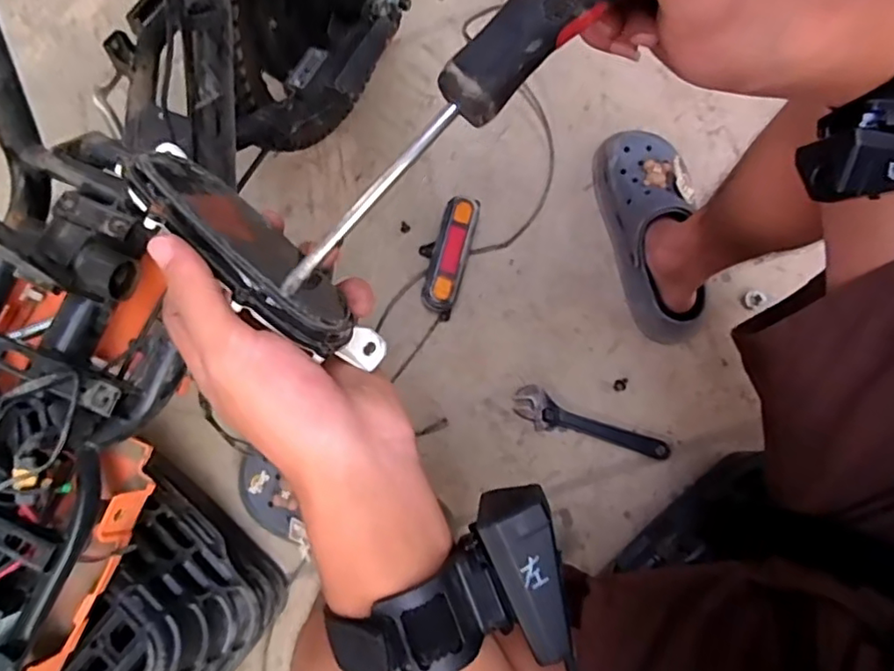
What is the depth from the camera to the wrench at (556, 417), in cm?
73.3
